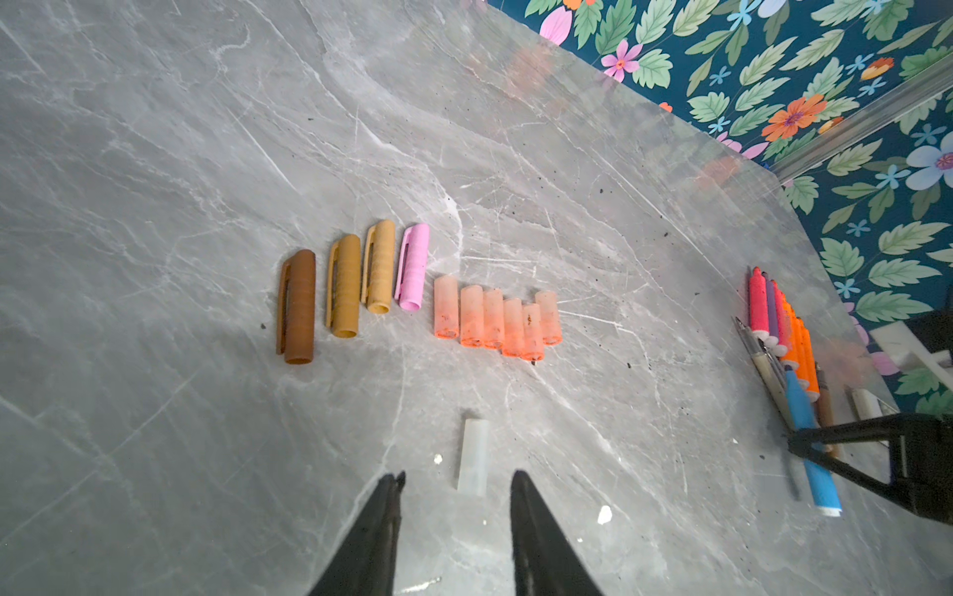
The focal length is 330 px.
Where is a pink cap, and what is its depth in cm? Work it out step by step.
Pixel: (412, 265)
Opposite edges: (407, 310), (417, 224)
Span in the image = √((417 − 407)² + (310 − 224)²) = 87 px
True span ≈ 5.6 cm
Distance = focal length × true span / span in the image = 330 × 5.6 / 87 = 21.2 cm
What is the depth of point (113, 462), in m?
0.128
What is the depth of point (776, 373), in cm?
36.4
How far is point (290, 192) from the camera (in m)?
0.203
